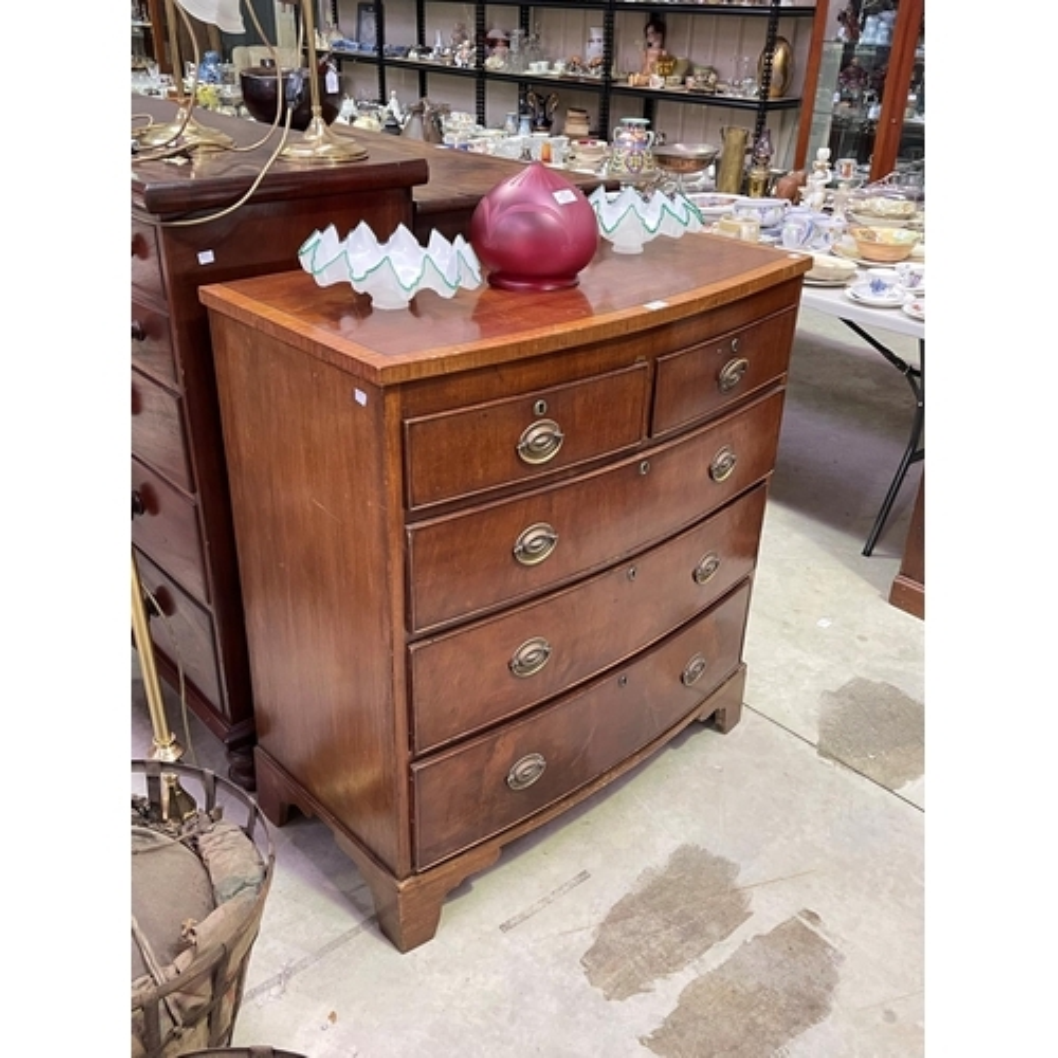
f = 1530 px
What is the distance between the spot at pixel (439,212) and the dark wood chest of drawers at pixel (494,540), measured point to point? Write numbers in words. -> three feet
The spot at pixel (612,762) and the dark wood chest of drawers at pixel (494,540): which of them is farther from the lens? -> the spot at pixel (612,762)
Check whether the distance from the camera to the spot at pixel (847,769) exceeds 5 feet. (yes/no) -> yes
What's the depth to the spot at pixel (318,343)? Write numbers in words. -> eight feet
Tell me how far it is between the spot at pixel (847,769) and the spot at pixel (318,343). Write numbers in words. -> six feet
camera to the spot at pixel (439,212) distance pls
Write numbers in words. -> eleven feet
